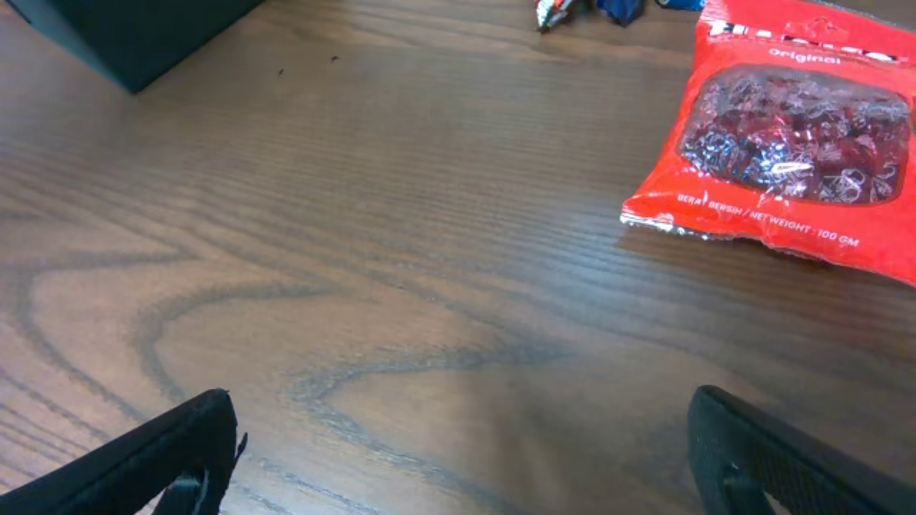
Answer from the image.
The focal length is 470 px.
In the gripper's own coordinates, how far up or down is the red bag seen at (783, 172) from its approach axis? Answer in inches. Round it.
up 1 inch
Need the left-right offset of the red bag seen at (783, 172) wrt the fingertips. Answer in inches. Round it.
right 5 inches
